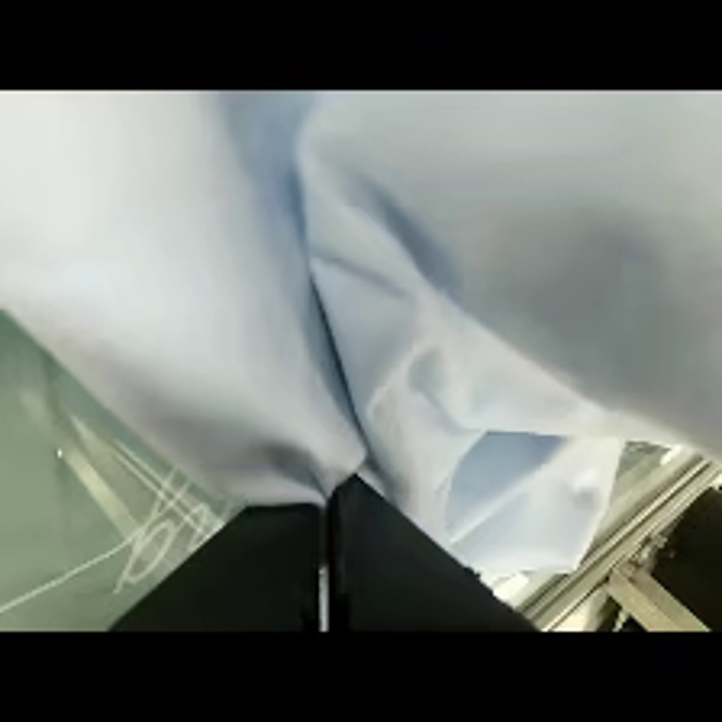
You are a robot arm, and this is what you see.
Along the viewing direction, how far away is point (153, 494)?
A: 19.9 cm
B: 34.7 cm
A
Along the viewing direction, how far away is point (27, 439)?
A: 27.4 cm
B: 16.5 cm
B
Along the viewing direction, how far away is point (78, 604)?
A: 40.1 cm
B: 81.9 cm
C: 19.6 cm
C
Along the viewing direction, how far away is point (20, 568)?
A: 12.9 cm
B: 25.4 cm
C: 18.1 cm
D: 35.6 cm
C
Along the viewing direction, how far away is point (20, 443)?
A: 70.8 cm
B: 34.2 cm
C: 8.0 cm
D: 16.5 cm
D
